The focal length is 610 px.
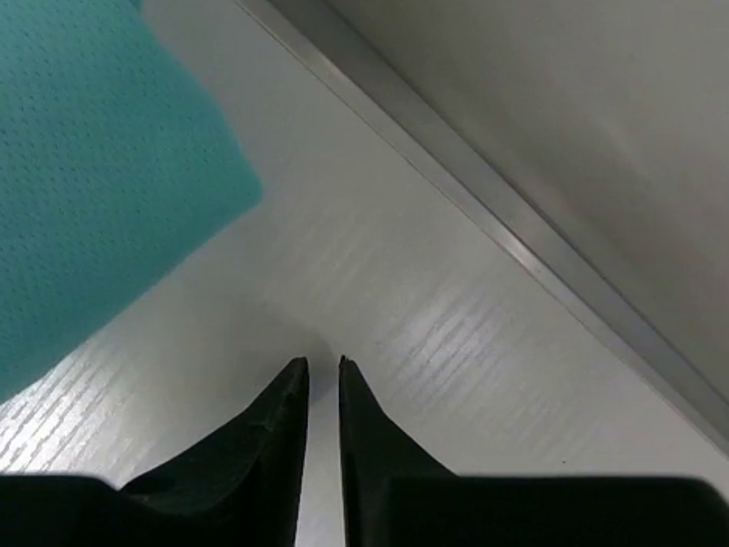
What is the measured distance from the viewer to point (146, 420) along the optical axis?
142 mm

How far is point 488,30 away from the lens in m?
0.167

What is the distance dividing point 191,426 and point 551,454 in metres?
0.103

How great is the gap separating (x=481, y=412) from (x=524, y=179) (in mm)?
78

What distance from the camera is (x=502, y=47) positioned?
16.9 centimetres

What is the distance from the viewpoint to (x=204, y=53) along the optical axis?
133mm

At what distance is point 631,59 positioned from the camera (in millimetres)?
162

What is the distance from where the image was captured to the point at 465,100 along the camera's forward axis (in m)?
0.187

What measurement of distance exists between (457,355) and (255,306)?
5.6 centimetres

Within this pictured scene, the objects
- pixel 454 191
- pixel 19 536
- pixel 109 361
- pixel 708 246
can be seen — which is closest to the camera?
pixel 19 536

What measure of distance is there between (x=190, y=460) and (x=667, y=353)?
0.193 m

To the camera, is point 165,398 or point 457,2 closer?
point 165,398

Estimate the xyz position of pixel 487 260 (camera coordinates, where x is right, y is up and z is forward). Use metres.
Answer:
(0.032, 0.003, 0.161)

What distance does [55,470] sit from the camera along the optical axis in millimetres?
138

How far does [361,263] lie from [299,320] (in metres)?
0.021

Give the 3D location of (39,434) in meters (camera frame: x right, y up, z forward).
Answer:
(-0.075, -0.037, 0.136)

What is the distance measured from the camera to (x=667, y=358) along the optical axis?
0.222 m

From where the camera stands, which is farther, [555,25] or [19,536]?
[555,25]

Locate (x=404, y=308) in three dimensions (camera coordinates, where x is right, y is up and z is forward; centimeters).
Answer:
(1.0, -0.9, 15.7)

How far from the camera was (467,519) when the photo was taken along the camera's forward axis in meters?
0.032

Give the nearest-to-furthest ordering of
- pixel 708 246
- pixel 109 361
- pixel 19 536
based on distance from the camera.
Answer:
pixel 19 536 < pixel 109 361 < pixel 708 246

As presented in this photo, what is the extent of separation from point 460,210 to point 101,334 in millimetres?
92

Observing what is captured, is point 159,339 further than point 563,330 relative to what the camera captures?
No
